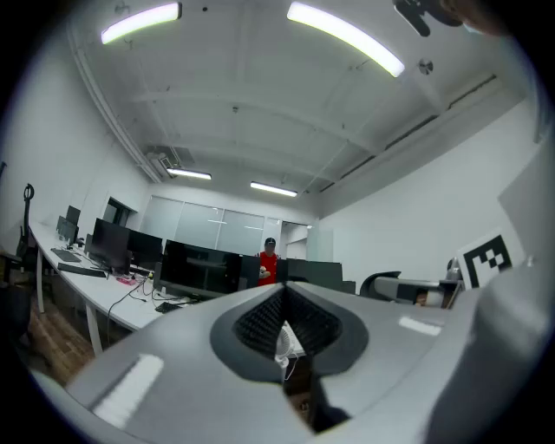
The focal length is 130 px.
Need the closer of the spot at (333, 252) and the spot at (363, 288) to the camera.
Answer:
spot at (363, 288)
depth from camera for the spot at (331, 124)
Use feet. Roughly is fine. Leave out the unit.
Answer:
6
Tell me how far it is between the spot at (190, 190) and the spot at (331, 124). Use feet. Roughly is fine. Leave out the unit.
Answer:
12
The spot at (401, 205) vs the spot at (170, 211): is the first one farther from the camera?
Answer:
no
